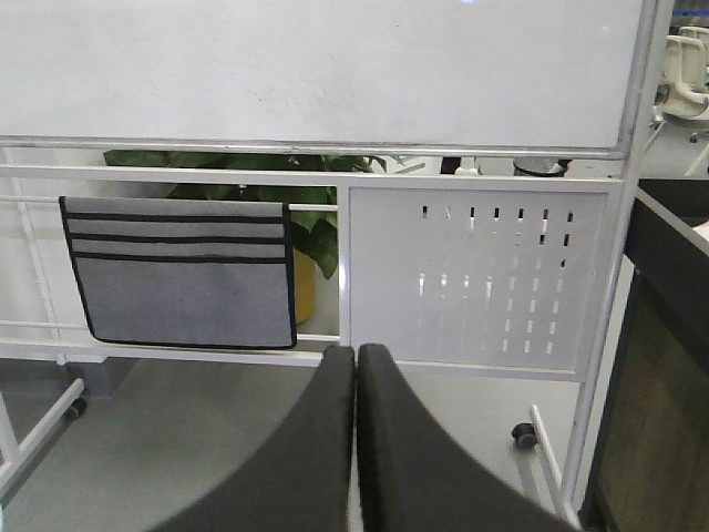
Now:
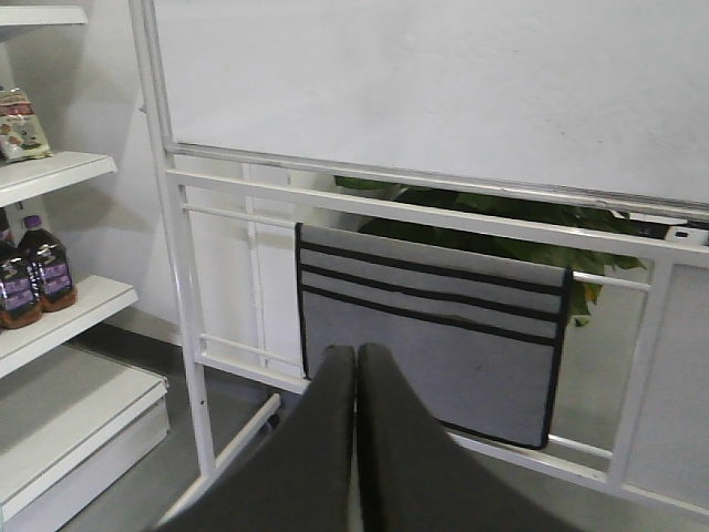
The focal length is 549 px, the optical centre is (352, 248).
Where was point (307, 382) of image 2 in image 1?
[98, 342]
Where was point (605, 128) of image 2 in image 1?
[287, 94]
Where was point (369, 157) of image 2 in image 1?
[115, 131]
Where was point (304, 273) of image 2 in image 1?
[74, 241]
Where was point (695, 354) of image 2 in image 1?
[376, 250]
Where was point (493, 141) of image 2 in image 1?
[212, 109]
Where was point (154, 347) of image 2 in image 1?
out of view
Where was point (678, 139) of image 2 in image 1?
[333, 98]
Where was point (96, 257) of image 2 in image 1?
out of view
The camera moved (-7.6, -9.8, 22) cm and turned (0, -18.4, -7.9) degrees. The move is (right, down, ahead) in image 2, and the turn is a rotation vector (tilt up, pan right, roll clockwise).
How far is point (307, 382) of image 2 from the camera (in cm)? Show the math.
In image 1: (98, 342)
Lens distortion: small
With the camera's turn undone = (98, 342) rotated by (0, 18.4, 7.9) degrees = (280, 312)
Parallax in y = 312 - 382 = -70 px
Pixels from centre = 312 - 248 = 64 px
Depth = (focal length × move down - pixels from centre × move ahead) / parallax = (549 × (-9.8) - 64 × 22) / (-70) = (-5380.2 - 1408) / (-70) = -6788.2 / (-70) = 97.0 cm
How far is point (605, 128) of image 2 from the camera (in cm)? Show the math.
In image 1: (287, 94)
Lens distortion: small
With the camera's turn undone = (287, 94) rotated by (0, 18.4, 7.9) degrees = (487, 96)
Parallax in x = 487 - 605 = -118 px
Pixels from centre = 487 - 352 = 135 px
Depth = (focal length × move right - pixels from centre × move ahead) / parallax = (549 × (-7.6) - 135 × 22) / (-118) = (-4172.4 - 2970) / (-118) = -7142.4 / (-118) = 60.5 cm
